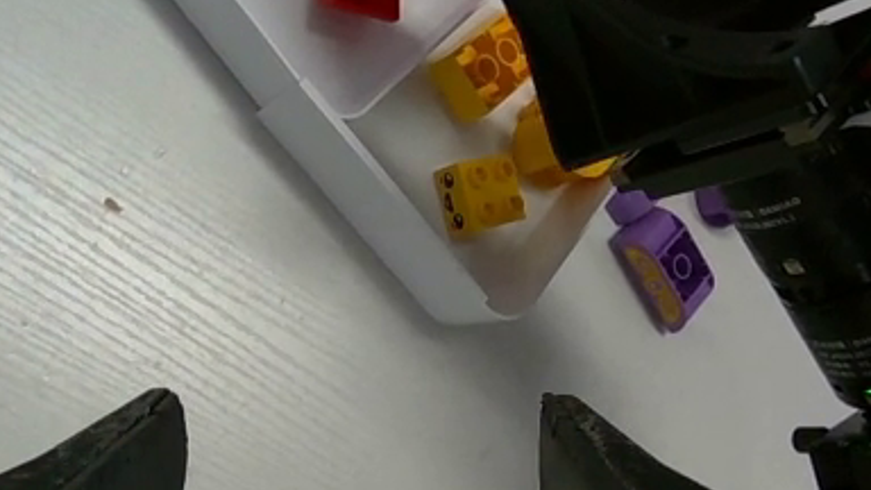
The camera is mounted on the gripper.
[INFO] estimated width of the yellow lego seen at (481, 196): 3.6 cm
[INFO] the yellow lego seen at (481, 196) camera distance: 40.0 cm
